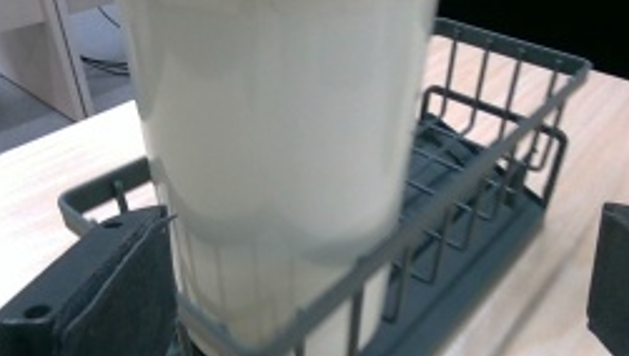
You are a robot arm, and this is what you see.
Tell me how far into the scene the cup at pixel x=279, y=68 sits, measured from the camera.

0.121 m

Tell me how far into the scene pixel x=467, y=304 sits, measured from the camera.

0.257 m

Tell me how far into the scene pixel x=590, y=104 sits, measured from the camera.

0.452 m

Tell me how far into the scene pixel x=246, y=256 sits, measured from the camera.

0.150 m

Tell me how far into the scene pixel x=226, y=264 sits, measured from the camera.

0.154 m

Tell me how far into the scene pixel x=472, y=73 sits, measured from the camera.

0.495 m

